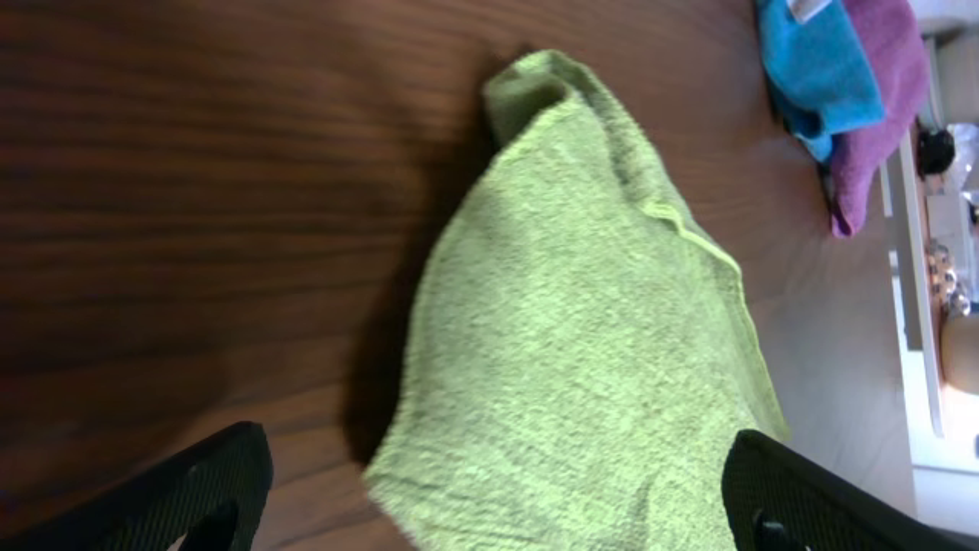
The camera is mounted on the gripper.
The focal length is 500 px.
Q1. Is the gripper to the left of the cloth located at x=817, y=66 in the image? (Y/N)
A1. Y

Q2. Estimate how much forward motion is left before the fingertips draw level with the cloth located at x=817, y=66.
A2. 33.0 cm

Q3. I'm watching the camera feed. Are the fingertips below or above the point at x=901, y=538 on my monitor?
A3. above

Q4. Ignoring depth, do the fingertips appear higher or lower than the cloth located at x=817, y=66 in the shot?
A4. lower

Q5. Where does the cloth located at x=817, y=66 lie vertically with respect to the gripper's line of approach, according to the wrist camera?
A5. 5.1 cm up

